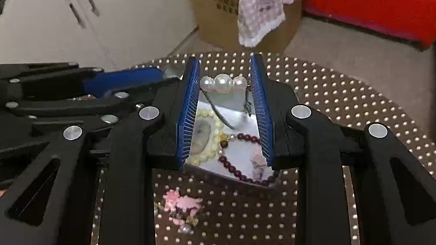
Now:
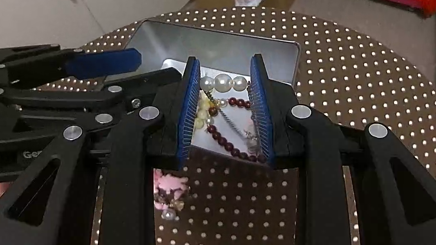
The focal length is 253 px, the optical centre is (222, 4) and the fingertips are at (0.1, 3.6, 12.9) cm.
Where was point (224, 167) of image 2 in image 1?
[233, 190]
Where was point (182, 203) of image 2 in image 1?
[197, 219]
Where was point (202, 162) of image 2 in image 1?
[214, 185]
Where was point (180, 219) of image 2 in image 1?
[195, 232]
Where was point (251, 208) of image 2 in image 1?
[255, 223]
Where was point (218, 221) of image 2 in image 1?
[227, 234]
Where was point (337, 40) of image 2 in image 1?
[332, 85]
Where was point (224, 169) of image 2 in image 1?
[234, 191]
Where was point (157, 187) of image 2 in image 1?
[175, 206]
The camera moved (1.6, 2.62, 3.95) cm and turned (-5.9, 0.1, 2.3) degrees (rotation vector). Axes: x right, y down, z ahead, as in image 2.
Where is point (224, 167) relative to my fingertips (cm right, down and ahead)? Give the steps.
Same point in image 1: (233, 190)
Lens distortion: too large to triangulate
Depth ≈ 17.8 cm
Right of the camera ≈ 0.2 cm
Down from the camera ≈ 13.5 cm
From the fingertips = (right, down, depth) - fingertips = (0.2, 13.5, 17.8) - (0.1, 3.6, 12.9) = (0.1, 9.9, 4.9) cm
Would closing now pinch that exact spot? no
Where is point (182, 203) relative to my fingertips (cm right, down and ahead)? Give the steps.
Same point in image 1: (197, 219)
Lens distortion: too large to triangulate
Depth ≈ 15.6 cm
Right of the camera ≈ -3.2 cm
Down from the camera ≈ 16.1 cm
From the fingertips = (right, down, depth) - fingertips = (-3.2, 16.1, 15.6) - (0.1, 3.6, 12.9) = (-3.3, 12.5, 2.7) cm
Would closing now pinch that exact spot? no
